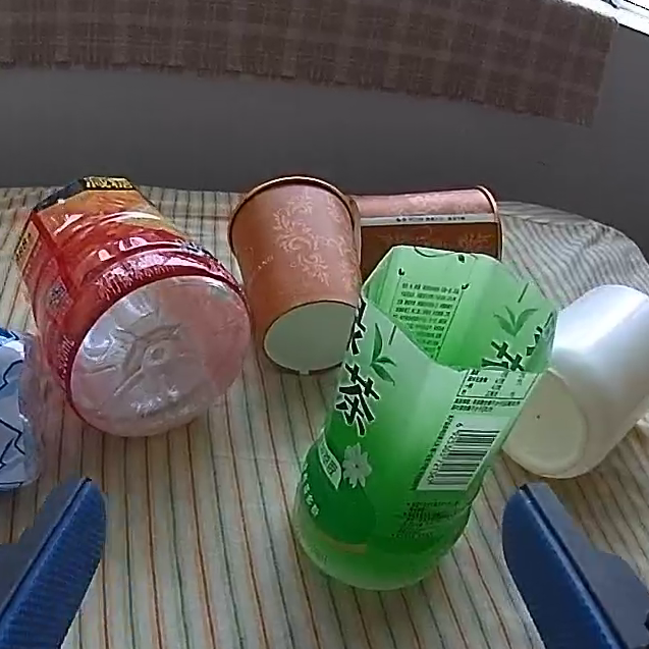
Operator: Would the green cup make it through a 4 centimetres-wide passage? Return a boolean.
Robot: False
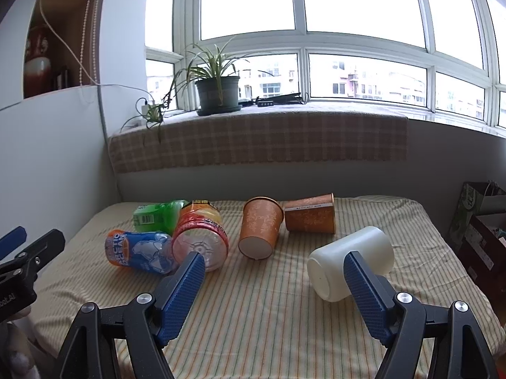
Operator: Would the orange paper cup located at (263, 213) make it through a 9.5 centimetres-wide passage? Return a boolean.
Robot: True
